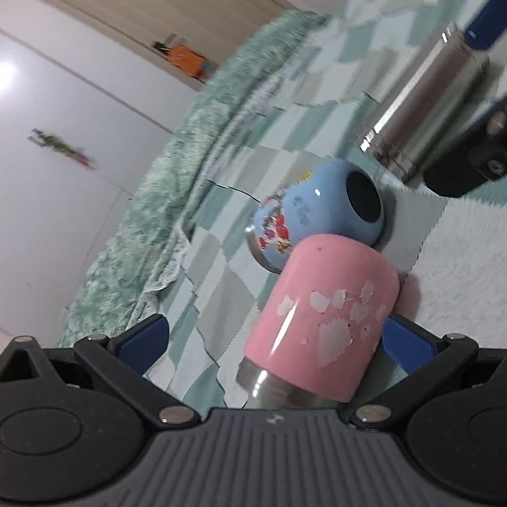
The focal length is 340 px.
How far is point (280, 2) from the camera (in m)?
1.989
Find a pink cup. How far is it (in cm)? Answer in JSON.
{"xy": [323, 320], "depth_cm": 19.2}
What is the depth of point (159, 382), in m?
0.520
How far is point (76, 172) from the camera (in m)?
1.769
